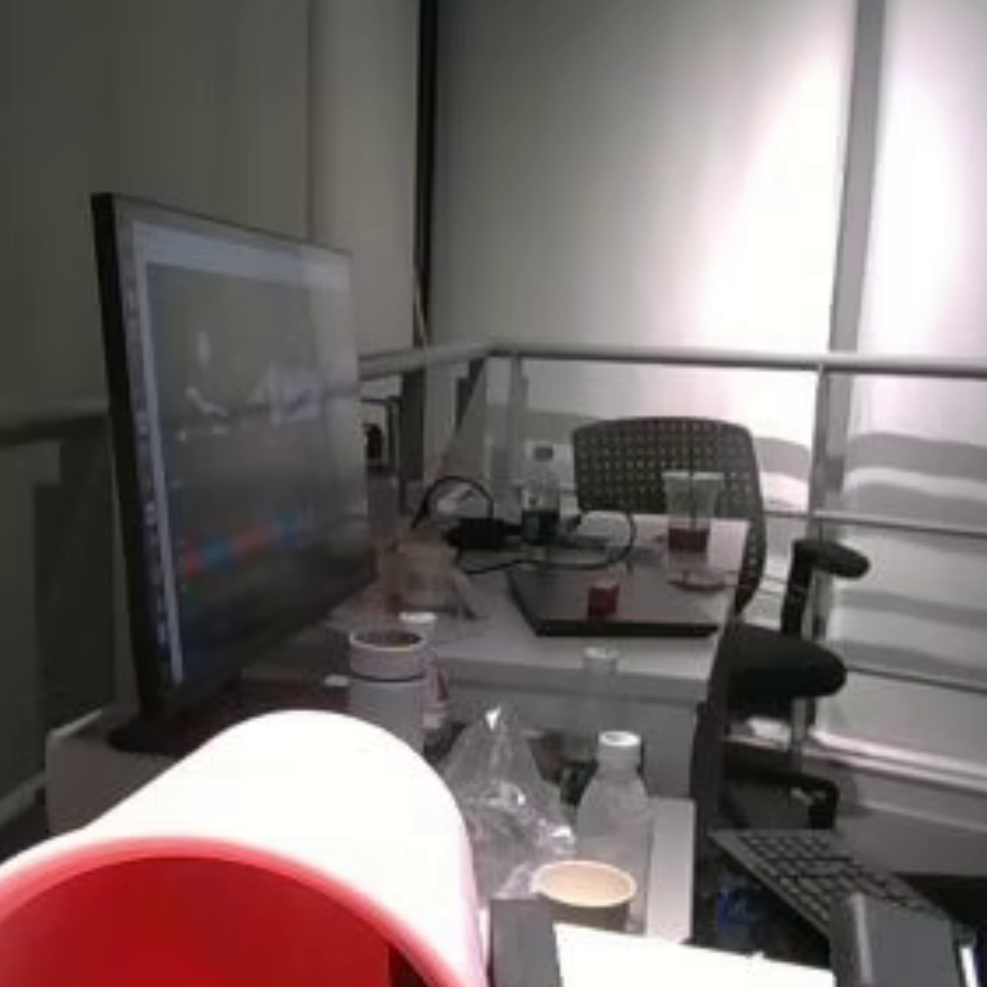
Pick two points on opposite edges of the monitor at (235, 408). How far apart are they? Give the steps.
Real size: about 35.5 cm
Edge pixels: (221, 226), (256, 655)
Size in the image = sqrt((256 - 221)^2 + (655 - 226)^2) = 430 px
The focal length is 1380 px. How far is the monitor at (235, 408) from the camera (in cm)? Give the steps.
Depth = focal length * real size / size in the image = 1380 * 35.5 / 430 = 113.9 cm
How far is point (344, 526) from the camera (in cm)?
146.6
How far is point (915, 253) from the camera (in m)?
2.767
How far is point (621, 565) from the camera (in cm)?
191.9
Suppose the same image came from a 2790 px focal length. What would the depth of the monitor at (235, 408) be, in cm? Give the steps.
Depth = focal length * real size / size in the image = 2790 * 35.5 / 430 = 230.3 cm
